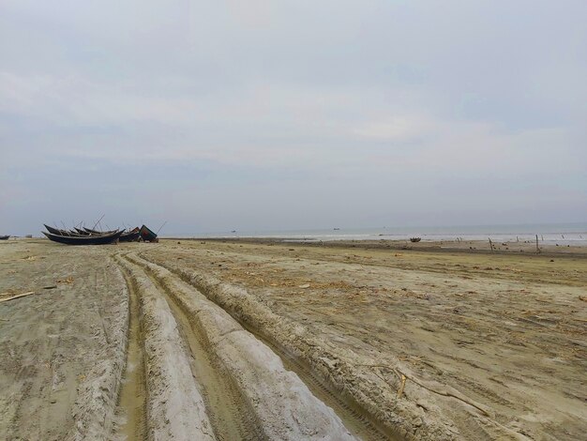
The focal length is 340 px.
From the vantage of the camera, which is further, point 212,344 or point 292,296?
point 292,296

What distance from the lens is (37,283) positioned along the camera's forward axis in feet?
32.3

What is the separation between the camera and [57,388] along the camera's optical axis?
3.49 meters

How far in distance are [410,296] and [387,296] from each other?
49cm

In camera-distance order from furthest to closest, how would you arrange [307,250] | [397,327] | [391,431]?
[307,250] → [397,327] → [391,431]

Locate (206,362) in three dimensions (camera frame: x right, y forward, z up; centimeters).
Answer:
(-106, 412, -173)

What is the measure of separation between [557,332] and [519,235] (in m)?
56.7

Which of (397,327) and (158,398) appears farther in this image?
(397,327)

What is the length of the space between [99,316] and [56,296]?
2.72m

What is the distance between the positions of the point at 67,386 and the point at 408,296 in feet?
20.1

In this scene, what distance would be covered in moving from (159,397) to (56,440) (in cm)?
80

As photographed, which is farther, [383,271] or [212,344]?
[383,271]

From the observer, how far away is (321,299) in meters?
7.17

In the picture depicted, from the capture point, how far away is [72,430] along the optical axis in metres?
2.71

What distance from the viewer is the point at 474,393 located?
3.08 meters

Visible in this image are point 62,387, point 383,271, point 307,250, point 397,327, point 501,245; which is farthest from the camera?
point 501,245

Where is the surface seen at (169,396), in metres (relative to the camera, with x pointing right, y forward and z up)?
(-1.15, 3.13, -1.63)

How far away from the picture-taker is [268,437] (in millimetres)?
2643

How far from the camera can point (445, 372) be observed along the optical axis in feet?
11.6

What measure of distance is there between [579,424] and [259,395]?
104 inches

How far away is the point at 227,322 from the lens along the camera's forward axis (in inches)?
209

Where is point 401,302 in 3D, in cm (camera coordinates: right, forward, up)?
(218, 678, -165)

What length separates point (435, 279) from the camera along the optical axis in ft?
32.6
